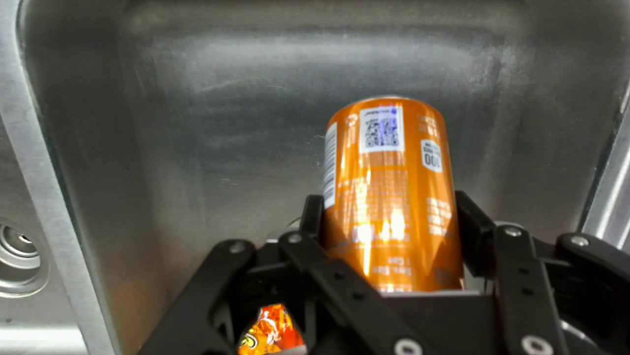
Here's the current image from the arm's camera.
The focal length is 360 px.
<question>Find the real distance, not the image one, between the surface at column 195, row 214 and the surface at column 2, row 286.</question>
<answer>about 276mm</answer>
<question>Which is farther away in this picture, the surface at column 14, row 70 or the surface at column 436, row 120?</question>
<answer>the surface at column 14, row 70</answer>
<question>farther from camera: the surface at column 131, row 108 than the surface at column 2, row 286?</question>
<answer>no</answer>
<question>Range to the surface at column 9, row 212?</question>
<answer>about 396mm</answer>
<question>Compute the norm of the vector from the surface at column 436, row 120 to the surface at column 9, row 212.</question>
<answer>about 464mm</answer>
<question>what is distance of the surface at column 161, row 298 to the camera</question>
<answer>about 376mm</answer>
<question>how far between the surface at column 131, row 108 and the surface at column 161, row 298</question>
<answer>about 198mm</answer>
